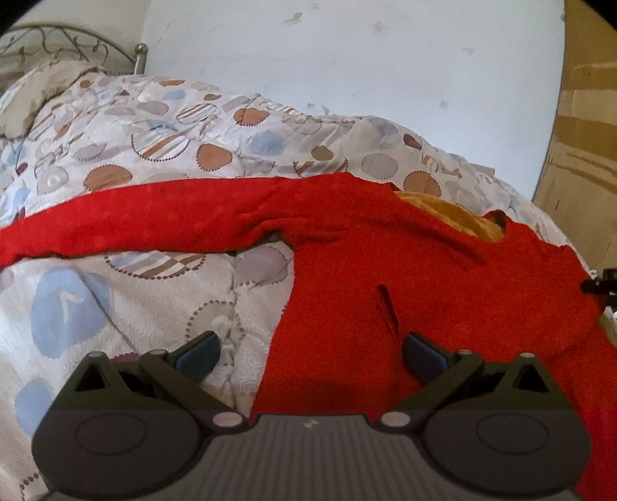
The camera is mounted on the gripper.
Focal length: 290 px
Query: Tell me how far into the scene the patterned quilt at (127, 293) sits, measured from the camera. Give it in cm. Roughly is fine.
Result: 14 cm.
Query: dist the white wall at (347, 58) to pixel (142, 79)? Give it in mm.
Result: 923 mm.
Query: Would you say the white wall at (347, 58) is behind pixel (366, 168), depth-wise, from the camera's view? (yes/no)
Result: Yes.
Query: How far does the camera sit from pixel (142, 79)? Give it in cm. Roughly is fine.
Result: 51 cm.
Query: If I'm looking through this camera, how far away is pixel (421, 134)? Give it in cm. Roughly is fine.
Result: 114 cm.
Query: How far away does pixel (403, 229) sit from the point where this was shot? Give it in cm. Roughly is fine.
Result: 24 cm.
